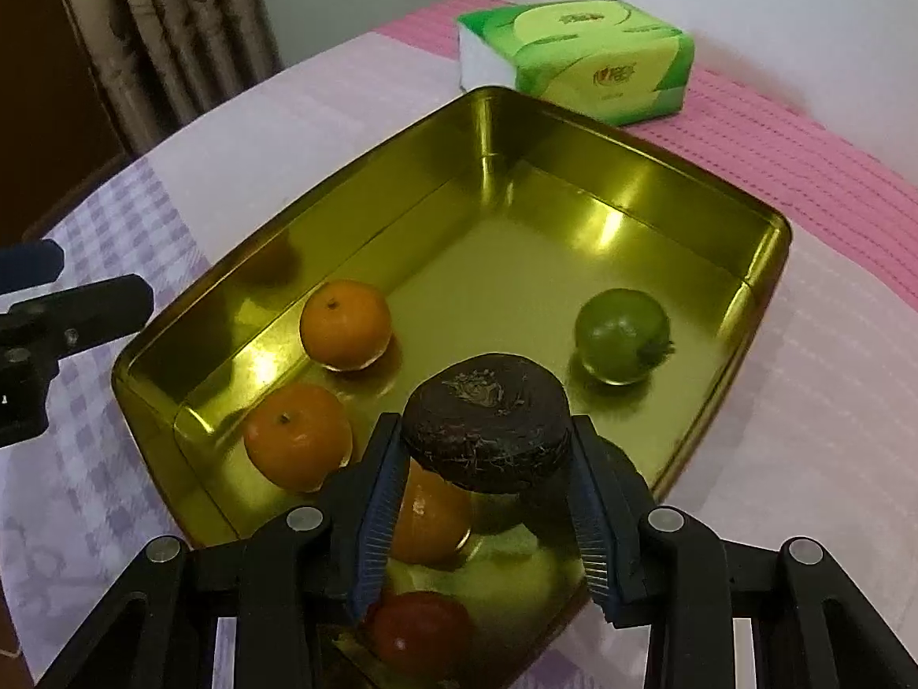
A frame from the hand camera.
With depth measured from the camera, does `depth(the green fruit at (622, 327)) > depth(the dark brown fruit at (490, 423))` hold? yes
With one ping from a sonar on the camera, would it pick up the echo off the green fruit at (622, 327) after the one off the dark brown fruit at (490, 423)? yes
